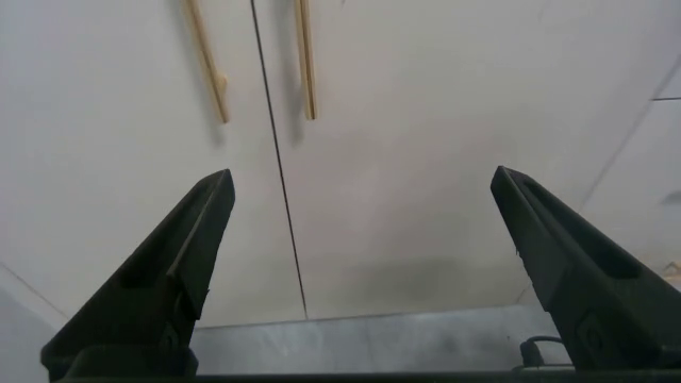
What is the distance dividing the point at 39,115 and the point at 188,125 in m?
0.128

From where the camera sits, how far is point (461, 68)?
32.0 cm

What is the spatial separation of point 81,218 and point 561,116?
55.6 cm

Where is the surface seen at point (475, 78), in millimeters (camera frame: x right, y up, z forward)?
(128, 108, 328)

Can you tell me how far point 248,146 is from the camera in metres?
0.358

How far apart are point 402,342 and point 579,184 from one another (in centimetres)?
48.7

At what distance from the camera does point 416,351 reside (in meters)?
0.739

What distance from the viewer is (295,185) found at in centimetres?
40.4

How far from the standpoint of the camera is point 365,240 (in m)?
0.493

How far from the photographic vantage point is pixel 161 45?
0.278 m

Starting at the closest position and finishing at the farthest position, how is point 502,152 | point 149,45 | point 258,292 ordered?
point 149,45
point 502,152
point 258,292

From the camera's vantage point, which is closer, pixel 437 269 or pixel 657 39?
pixel 657 39

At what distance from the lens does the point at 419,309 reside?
26.07 inches

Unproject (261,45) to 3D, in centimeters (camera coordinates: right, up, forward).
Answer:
(-6.6, 12.2, 28.8)

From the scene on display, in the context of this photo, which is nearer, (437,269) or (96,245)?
(96,245)

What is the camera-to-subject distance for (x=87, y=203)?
387 millimetres

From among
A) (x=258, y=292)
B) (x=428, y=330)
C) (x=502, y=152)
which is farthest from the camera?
(x=428, y=330)

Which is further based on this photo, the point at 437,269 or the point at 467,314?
the point at 467,314

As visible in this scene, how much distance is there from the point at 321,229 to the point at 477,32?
0.288 metres

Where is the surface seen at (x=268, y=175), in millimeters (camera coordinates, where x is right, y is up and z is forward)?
(-80, 20, 387)

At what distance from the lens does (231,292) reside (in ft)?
1.822

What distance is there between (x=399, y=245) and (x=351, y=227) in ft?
0.288

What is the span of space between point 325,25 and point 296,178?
0.559 ft
